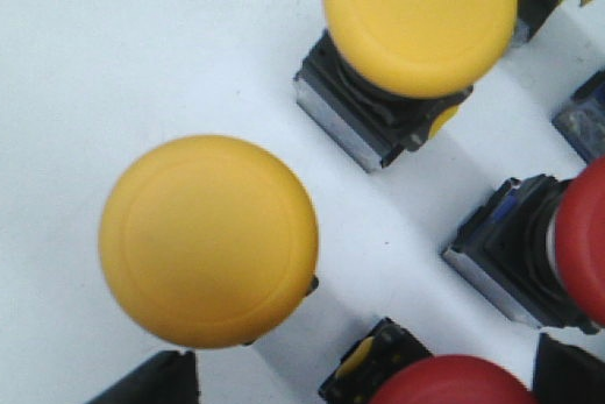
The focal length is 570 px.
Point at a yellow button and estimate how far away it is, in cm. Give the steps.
Pixel: (208, 227)
Edge pixels: (99, 241), (317, 241)
Apparent size = 317 − 99 = 218 px
Real size ≈ 3.7 cm
Distance from the camera = focal length × real size / apparent size = 570 × 3.7 / 218 = 9.7 cm
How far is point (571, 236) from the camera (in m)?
0.112
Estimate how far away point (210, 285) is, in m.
0.099
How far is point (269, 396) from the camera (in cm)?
17.4
